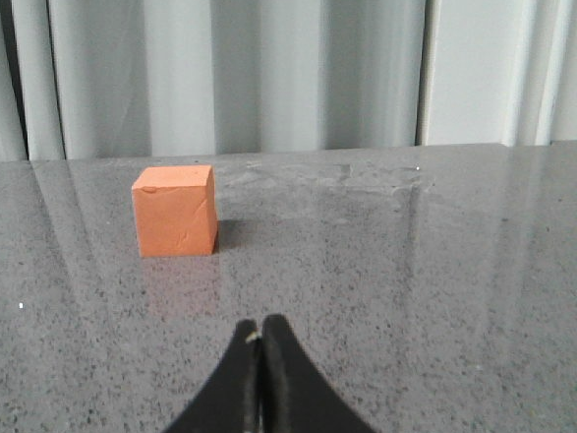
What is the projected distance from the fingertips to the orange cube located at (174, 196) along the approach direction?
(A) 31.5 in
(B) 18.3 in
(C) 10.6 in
C
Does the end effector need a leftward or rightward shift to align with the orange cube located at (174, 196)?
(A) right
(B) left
B
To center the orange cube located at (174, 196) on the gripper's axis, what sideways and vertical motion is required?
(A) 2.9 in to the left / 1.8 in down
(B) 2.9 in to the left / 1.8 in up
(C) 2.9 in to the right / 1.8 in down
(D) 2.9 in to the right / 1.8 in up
A
